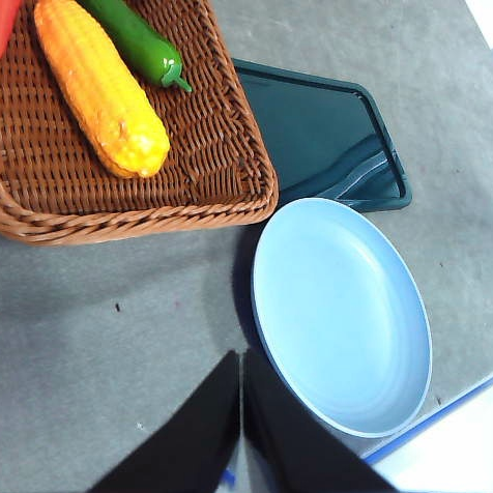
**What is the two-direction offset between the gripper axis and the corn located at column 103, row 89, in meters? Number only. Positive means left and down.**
[+0.087, -0.061]

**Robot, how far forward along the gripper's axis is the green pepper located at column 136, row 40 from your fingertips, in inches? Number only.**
10.8

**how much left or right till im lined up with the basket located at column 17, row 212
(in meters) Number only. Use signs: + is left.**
+0.108

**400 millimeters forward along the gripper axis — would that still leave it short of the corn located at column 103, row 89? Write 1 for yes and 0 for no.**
0

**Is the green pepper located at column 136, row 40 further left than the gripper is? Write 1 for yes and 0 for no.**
1

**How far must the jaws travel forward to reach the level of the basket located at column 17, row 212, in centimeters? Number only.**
11.1

